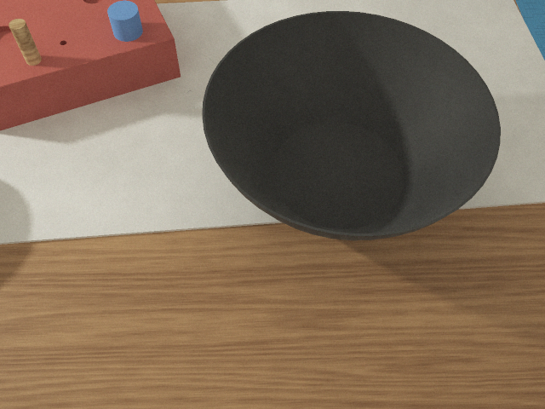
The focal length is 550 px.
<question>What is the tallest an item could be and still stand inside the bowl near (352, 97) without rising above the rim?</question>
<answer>7 cm</answer>
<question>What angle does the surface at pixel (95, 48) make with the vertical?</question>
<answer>90°</answer>
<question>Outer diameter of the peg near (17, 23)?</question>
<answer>1 cm</answer>
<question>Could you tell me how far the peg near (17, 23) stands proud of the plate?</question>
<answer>3 cm</answer>
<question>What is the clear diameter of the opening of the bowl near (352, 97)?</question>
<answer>19 cm</answer>
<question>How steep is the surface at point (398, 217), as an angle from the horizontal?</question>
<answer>53°</answer>
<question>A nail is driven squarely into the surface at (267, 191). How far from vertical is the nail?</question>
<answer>52°</answer>
